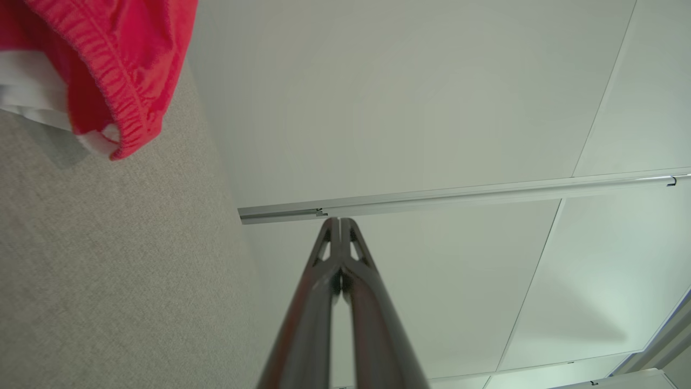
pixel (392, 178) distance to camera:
0.59 m
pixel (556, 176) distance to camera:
0.61 m
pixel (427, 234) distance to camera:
0.68 m
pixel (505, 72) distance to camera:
0.49 m
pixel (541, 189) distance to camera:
0.62 m
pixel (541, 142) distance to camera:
0.57 m
